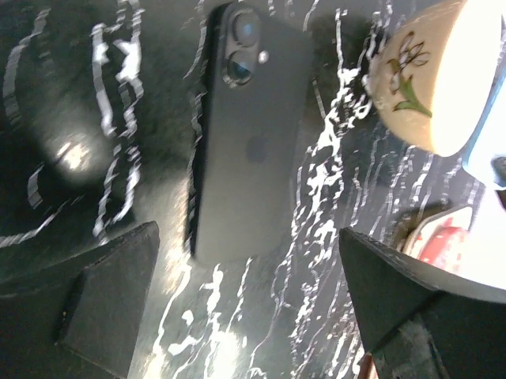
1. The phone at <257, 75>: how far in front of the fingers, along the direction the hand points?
84 mm or so.
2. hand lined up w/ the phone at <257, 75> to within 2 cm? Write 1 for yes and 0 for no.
0
